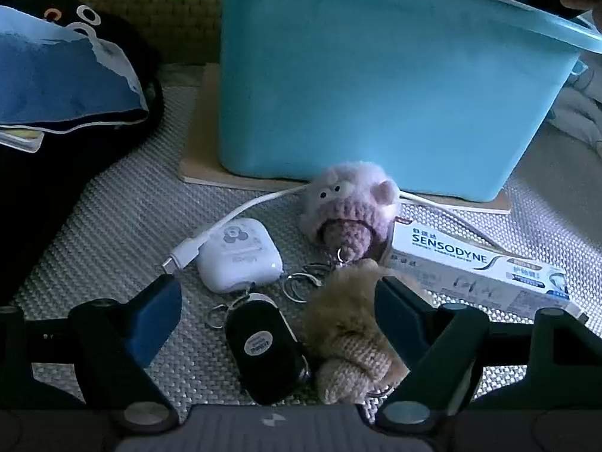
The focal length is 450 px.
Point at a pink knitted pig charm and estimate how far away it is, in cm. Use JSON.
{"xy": [350, 207], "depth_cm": 22.9}
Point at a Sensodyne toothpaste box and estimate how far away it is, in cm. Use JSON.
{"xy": [453, 266], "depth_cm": 22.7}
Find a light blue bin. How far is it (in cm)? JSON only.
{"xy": [350, 54], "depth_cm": 23.6}
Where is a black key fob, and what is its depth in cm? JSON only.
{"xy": [264, 347], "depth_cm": 17.8}
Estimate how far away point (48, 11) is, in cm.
32.8
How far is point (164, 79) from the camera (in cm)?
40.6
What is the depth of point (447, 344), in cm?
8.4
